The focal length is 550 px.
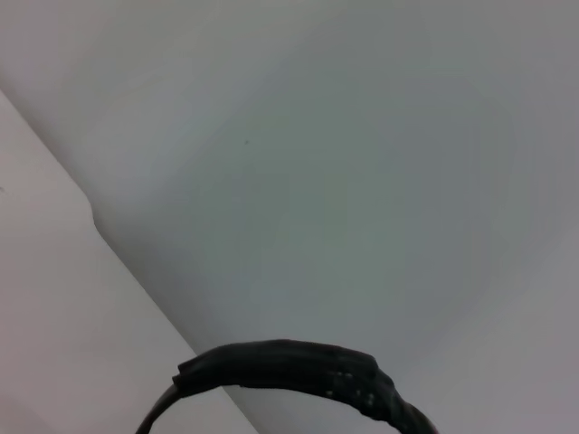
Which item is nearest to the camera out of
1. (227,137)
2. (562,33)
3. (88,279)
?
(562,33)

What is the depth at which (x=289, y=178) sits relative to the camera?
480 mm

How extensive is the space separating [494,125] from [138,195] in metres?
0.331

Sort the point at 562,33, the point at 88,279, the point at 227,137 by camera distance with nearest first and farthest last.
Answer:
the point at 562,33, the point at 88,279, the point at 227,137

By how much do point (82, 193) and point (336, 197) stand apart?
26.2cm

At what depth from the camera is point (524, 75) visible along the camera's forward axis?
41.0cm

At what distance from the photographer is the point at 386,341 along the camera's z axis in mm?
446

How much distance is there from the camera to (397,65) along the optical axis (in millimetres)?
446

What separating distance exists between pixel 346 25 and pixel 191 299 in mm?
281

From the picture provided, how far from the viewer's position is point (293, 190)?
0.479 meters

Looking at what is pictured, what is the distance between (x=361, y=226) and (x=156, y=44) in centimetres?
27.1

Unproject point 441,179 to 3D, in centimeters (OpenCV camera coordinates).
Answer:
(11.5, -3.1, 43.1)

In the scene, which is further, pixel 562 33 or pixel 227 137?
pixel 227 137

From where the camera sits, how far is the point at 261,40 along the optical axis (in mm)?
493

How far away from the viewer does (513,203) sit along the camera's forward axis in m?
0.411

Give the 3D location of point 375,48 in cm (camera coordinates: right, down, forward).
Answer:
(6.6, -14.0, 45.3)

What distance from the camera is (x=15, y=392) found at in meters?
0.322

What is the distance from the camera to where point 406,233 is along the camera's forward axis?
44.1 centimetres

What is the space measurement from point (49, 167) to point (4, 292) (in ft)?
0.663

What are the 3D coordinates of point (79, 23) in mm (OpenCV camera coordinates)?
(-224, -201, 572)

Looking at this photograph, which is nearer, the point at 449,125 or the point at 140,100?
the point at 449,125

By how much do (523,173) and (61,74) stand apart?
1.516 ft

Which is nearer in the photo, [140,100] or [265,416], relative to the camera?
[265,416]
